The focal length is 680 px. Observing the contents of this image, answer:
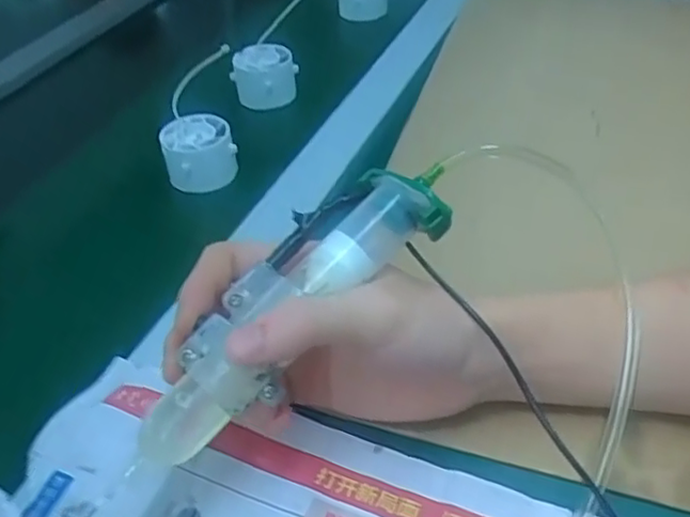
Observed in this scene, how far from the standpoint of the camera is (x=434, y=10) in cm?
73.3

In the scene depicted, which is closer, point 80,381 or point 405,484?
point 405,484

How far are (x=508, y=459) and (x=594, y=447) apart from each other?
4.2 cm

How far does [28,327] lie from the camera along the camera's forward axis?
1.516m

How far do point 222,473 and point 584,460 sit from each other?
170mm

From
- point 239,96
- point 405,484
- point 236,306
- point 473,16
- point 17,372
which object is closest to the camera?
point 236,306

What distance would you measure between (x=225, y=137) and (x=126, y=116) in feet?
3.835

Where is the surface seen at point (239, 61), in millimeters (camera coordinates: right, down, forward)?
(-89, -167, 578)

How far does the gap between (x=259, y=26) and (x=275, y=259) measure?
4.584 feet

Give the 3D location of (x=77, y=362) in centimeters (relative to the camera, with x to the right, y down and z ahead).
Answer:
(-59.9, 23.3, 152.5)

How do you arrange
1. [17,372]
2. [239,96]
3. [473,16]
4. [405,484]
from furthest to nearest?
1. [17,372]
2. [473,16]
3. [239,96]
4. [405,484]

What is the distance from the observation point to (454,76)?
0.783 m

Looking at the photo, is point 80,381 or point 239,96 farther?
point 80,381

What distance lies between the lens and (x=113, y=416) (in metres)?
0.332

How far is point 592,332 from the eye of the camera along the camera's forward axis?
0.312m

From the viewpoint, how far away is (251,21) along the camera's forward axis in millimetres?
1524

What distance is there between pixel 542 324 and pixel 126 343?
1397 millimetres

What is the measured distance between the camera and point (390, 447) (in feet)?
1.075

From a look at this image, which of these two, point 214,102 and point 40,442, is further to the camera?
point 214,102

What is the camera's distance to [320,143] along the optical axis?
76.4 centimetres

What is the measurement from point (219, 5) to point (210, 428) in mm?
1380

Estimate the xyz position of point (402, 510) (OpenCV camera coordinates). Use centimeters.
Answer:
(2.6, 11.2, 30.4)

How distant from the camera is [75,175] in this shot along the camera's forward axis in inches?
59.96
